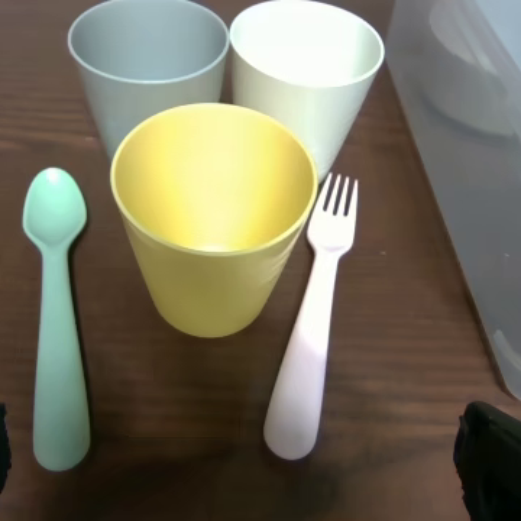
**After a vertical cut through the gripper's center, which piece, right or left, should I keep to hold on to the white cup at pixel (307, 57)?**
right

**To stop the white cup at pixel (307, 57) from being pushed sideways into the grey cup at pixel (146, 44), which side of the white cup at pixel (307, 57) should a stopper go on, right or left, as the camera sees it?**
left

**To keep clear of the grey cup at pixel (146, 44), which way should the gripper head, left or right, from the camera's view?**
right

